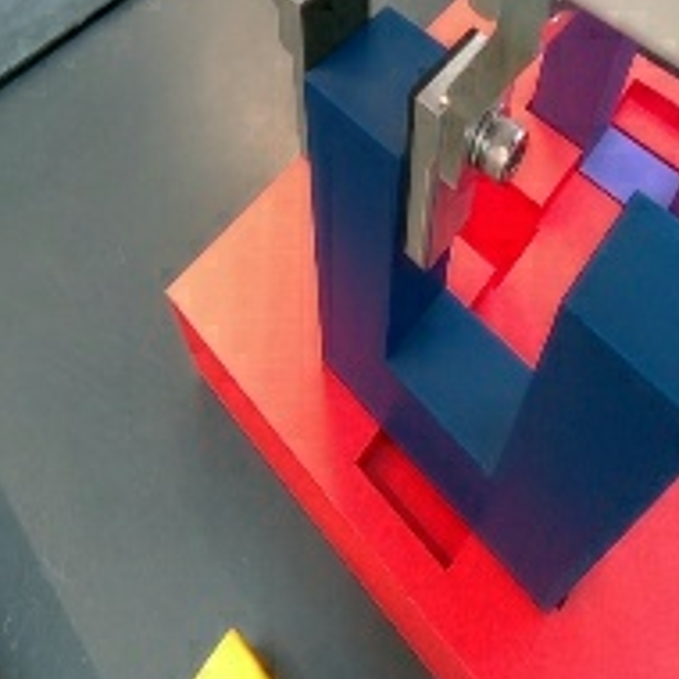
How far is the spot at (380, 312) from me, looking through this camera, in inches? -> 6.5 in.
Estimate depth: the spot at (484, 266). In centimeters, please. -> 22.7 cm.
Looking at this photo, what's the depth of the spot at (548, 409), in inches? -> 5.0 in.
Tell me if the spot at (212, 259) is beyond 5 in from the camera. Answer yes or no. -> Yes.
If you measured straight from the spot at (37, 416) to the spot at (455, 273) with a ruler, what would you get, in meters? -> 0.201 m.
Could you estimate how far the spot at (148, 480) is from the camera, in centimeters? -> 25.5 cm.
